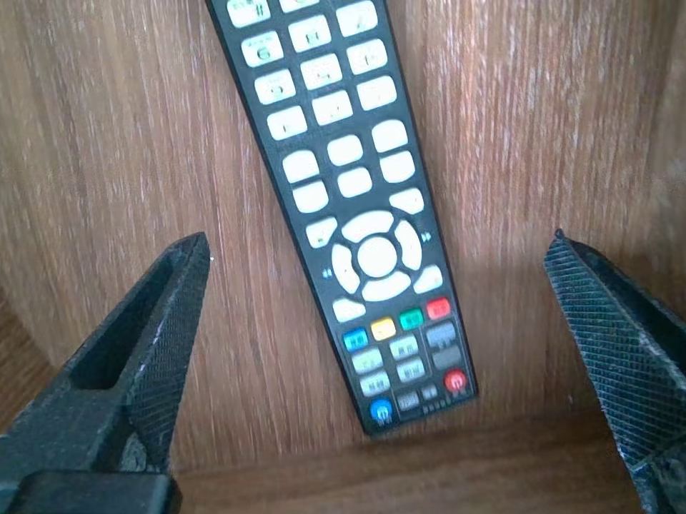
The spot at pixel 234,366 and the spot at pixel 399,160 differ in depth, and the closer of them is the spot at pixel 399,160.
The depth of the spot at pixel 299,74 is 5.3 in.
Taking the spot at pixel 301,145 as the reference, the spot at pixel 633,81 is farther away by 1.3 in.
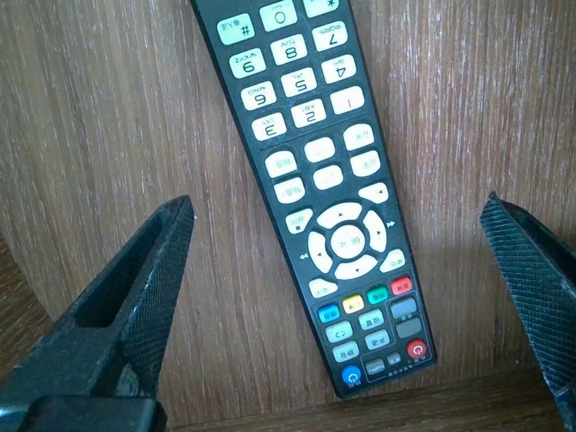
The spot at pixel 487,34 and the spot at pixel 521,360 differ in depth, and the closer of them is the spot at pixel 487,34.
The depth of the spot at pixel 332,137 is 5.4 in.
Taking the spot at pixel 447,59 as the reference, the spot at pixel 438,341 is farther away by 1.2 in.
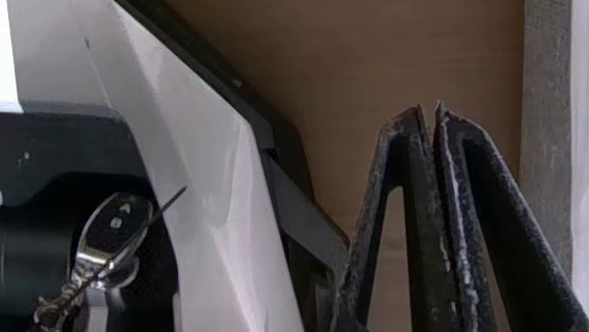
The spot at pixel 228,225 and the spot at pixel 210,40 differ in depth, and the closer of them is the spot at pixel 228,225.
The depth of the spot at pixel 364,45 is 28.5 in.
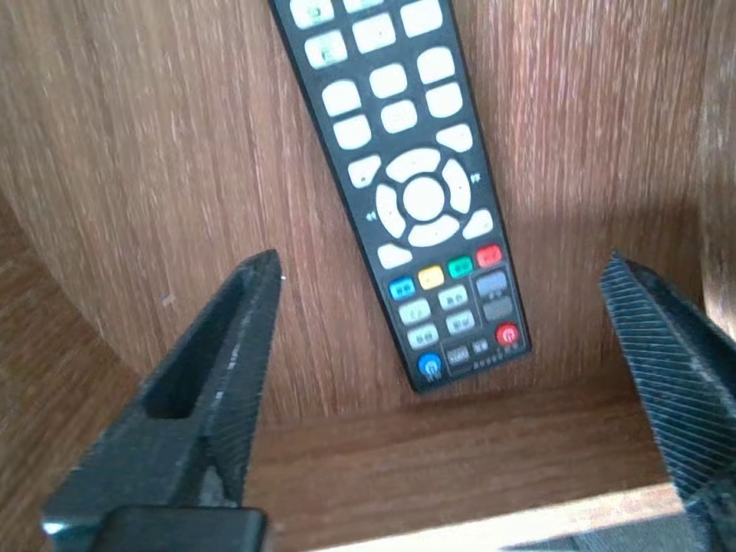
The spot at pixel 448,432 and the spot at pixel 102,415 differ in depth, and the closer of them is the spot at pixel 102,415.
The depth of the spot at pixel 285,432 is 7.8 in.
